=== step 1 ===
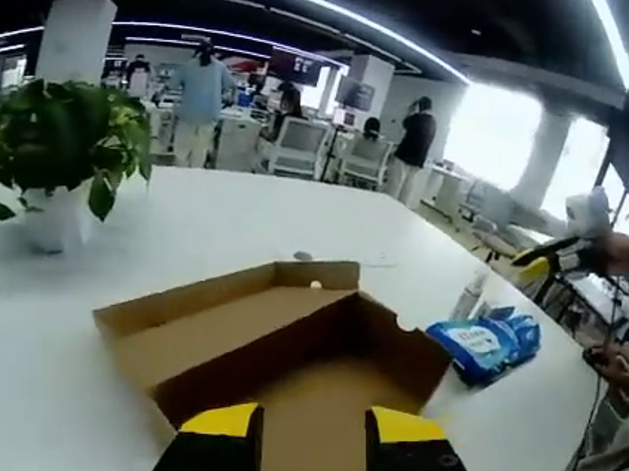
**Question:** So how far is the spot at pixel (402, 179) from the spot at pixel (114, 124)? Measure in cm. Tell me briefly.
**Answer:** 335 centimeters

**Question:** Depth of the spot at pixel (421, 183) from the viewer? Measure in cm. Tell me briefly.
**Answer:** The camera is 383 centimeters from the spot at pixel (421, 183).

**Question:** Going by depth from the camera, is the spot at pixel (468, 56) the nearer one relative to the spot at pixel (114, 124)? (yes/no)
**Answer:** No.

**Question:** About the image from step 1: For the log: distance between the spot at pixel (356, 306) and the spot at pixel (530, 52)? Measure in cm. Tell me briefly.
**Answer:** About 444 centimeters.

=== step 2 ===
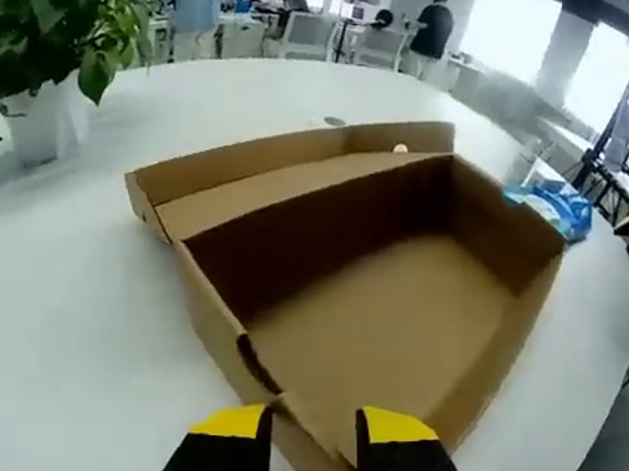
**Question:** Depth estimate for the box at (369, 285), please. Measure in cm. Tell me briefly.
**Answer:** About 25 centimeters.

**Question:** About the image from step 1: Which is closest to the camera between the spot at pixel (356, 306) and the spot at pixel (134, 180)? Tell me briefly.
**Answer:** Looks like the spot at pixel (356, 306).

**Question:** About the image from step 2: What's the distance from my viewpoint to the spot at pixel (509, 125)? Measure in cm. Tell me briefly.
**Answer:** Maybe 244 centimeters.

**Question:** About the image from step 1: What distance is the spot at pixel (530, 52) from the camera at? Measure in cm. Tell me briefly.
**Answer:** Its depth is about 283 centimeters.

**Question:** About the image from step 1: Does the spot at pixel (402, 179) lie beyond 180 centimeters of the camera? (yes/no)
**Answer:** Yes.

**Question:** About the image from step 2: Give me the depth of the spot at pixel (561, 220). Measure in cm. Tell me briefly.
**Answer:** Somewhere near 36 centimeters.

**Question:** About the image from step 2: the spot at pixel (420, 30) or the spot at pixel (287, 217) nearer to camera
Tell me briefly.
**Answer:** The spot at pixel (287, 217) is in front.

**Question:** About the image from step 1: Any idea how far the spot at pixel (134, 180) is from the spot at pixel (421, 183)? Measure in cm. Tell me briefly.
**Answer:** Best guess: 362 centimeters.

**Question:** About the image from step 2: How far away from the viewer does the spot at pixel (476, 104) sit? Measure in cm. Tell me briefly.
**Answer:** It's about 362 centimeters away.

